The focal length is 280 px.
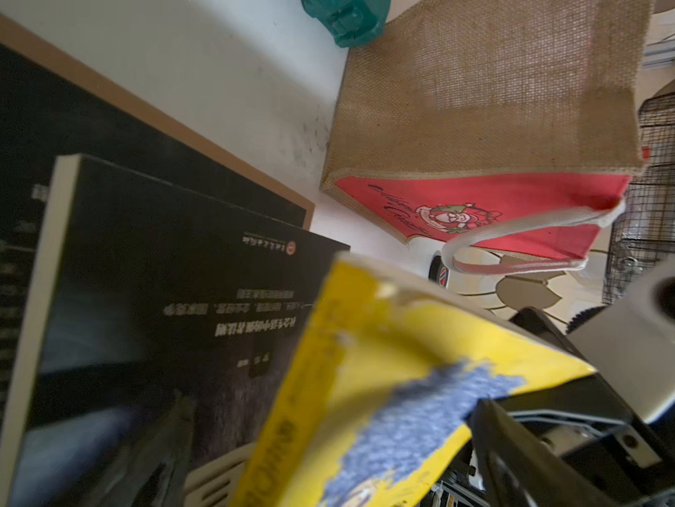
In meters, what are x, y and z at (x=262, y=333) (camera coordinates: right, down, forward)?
(-0.034, 0.034, 0.127)

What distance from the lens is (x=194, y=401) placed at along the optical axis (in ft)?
0.339

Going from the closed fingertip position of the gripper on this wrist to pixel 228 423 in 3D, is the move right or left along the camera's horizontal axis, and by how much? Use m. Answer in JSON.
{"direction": "left", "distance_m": 0.045}

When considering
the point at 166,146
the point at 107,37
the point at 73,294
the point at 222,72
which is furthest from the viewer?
the point at 222,72

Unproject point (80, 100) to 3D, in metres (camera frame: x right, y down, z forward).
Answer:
(-0.072, -0.040, 0.077)

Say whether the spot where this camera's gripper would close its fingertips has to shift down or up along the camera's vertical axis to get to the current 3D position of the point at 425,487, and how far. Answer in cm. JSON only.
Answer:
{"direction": "down", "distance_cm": 5.4}

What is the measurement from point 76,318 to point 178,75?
16.9 cm

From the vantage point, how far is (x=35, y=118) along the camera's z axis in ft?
0.233

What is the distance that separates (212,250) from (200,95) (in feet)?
0.487

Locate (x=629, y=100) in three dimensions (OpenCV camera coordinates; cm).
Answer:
(20.2, -10.0, 19.9)

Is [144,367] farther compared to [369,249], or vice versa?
[369,249]

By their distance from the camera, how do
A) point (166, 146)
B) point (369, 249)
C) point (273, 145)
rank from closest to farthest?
1. point (166, 146)
2. point (273, 145)
3. point (369, 249)

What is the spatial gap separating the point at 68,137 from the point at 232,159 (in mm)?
51

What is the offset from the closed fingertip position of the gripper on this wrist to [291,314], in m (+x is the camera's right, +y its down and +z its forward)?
(-0.022, -0.022, 0.046)

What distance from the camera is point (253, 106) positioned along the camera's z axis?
0.748ft

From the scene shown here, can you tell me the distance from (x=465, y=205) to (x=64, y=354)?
30.9cm

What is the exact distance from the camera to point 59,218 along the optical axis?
71 mm

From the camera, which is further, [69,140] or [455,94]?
[455,94]

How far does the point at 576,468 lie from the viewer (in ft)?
0.567

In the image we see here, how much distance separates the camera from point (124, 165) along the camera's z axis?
87mm

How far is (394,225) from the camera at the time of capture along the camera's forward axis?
44.4cm

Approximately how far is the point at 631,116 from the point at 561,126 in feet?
0.119

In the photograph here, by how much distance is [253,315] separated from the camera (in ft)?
0.396

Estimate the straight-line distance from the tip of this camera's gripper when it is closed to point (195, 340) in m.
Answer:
0.053

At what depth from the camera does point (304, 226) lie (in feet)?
0.531

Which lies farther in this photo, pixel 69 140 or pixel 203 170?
pixel 203 170

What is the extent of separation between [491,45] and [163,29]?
259mm
